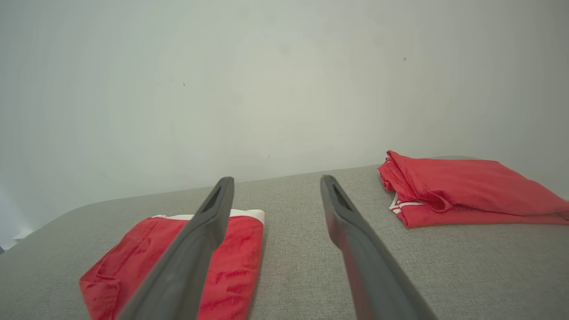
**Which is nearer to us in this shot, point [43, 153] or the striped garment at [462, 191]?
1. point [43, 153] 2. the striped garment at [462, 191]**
2. the striped garment at [462, 191]

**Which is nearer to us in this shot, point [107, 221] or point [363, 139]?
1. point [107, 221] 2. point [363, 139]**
1. point [107, 221]

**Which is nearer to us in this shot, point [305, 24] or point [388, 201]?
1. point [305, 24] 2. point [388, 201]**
2. point [388, 201]

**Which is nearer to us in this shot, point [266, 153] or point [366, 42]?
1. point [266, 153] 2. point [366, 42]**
2. point [366, 42]

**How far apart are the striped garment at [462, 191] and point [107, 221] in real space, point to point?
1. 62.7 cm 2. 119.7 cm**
1. 62.7 cm

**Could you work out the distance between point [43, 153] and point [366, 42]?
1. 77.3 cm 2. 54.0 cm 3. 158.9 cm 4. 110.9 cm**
4. 110.9 cm

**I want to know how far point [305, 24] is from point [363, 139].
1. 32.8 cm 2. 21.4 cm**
1. 32.8 cm

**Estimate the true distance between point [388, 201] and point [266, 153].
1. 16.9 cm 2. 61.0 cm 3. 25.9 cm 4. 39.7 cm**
4. 39.7 cm

